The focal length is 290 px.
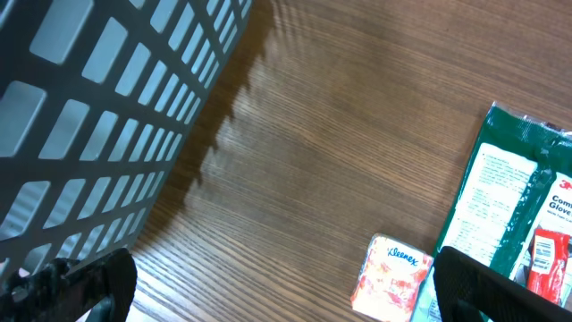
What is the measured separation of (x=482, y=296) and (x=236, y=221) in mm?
253

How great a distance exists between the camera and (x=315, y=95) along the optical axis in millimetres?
305

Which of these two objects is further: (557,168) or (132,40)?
(557,168)

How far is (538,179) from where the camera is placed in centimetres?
27.5

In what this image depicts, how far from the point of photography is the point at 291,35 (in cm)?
31.0

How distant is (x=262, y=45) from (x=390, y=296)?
0.915 ft

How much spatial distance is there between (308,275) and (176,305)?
5.52 inches

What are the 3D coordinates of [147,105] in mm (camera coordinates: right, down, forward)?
(-84, -34, 173)

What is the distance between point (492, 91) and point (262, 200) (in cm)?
26.4

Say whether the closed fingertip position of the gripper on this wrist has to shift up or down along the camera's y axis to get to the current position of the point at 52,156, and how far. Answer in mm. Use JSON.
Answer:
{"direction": "up", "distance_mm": 36}

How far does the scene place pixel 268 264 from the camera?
0.296m

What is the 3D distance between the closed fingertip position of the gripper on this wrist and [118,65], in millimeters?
116

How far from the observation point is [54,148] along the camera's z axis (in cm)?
12.1

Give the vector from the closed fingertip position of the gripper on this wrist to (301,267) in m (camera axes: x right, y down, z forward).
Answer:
(0.016, 0.074, 0.200)

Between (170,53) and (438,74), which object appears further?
(438,74)

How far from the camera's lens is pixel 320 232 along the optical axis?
296 millimetres

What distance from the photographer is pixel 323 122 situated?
303mm

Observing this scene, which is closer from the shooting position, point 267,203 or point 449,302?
point 449,302

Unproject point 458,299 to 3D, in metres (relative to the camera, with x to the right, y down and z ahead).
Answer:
(0.045, 0.036, 0.076)

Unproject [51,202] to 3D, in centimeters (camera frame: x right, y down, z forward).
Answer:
(-11.2, 1.9, 13.6)

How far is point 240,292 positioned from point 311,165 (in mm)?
149

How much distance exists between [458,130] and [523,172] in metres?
0.070

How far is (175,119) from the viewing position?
0.743 ft

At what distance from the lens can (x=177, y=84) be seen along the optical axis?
19.8 centimetres

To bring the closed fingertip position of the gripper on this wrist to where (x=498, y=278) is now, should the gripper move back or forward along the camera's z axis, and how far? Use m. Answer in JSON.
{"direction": "back", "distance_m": 0.025}

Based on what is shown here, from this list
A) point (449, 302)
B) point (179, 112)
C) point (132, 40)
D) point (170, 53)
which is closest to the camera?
point (449, 302)

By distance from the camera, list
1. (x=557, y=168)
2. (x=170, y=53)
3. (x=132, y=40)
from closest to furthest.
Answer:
(x=132, y=40) → (x=170, y=53) → (x=557, y=168)
